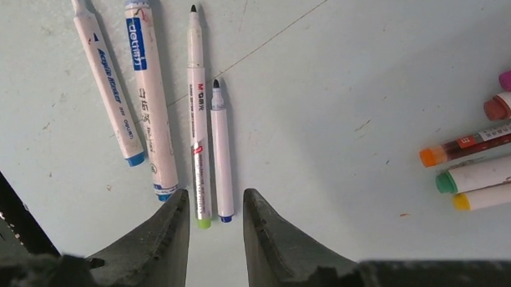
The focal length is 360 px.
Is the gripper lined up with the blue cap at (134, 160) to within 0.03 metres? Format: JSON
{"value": false}
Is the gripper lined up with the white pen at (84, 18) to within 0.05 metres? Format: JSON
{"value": false}
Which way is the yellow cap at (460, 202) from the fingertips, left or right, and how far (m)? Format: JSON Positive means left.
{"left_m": -0.131}
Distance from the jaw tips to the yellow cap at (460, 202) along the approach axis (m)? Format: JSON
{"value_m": 0.019}
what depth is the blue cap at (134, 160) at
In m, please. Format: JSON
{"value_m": 0.223}
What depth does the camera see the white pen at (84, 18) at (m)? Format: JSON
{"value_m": 0.202}
